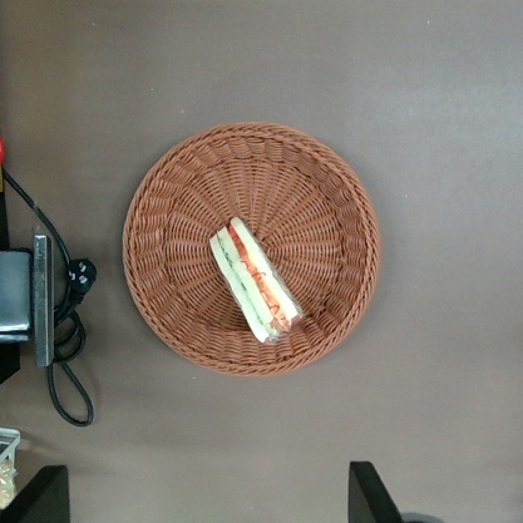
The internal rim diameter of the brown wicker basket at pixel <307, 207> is 0.271 m.
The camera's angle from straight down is 11 deg.
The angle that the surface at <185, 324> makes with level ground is 51 deg.
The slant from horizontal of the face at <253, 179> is 4 deg.
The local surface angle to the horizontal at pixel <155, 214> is 58 deg.
